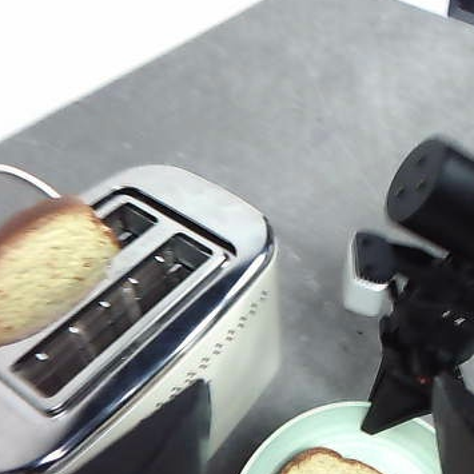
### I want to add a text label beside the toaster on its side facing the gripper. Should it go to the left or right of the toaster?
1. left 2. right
2.

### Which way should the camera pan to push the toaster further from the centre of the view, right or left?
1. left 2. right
2.

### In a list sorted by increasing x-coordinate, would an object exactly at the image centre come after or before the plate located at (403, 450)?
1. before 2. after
1.

